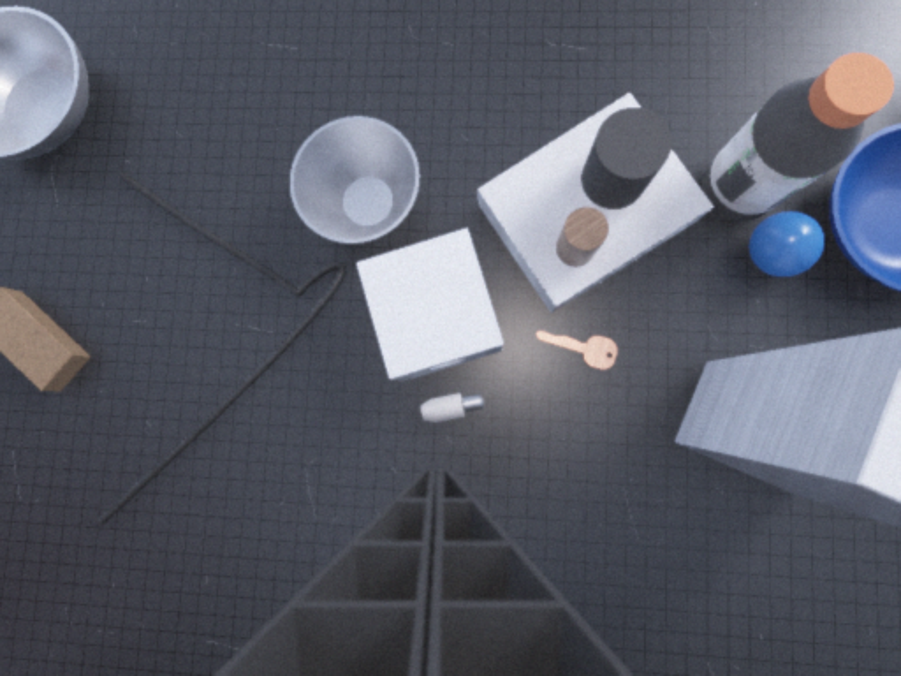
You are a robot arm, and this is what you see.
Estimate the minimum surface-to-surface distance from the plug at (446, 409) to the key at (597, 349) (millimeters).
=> 54 millimetres
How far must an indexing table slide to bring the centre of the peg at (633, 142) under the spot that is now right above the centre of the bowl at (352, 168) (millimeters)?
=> 164 millimetres
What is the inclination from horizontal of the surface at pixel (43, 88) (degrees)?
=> 0 deg
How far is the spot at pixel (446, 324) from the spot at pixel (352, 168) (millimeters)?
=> 137 millimetres
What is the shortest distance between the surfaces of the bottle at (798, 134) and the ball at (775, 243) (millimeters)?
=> 4 millimetres
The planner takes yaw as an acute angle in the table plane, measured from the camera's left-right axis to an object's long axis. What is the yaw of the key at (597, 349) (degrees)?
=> 18 deg
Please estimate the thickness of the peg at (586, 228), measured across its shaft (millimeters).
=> 25 millimetres
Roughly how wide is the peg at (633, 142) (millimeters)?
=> 41 millimetres
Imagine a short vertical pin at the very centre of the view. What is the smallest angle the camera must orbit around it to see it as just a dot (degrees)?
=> 8 deg
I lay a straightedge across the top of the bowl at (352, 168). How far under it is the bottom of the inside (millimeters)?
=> 39 millimetres
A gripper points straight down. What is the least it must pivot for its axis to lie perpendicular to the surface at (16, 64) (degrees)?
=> 39 deg
